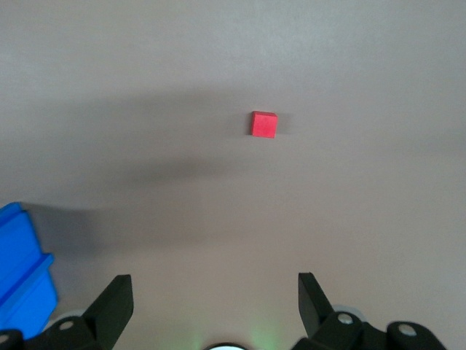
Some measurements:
Input: how far ahead of the gripper tips is the red cube at 264,120 along its axis
Use m. A rough figure will do. Leave out the unit.
Output: 0.29
Input: The gripper should point straight at the red cube at 264,120. How far must it move in each in-plane direction? Use m. A rough figure will do.
Output: right 0.06, up 0.11
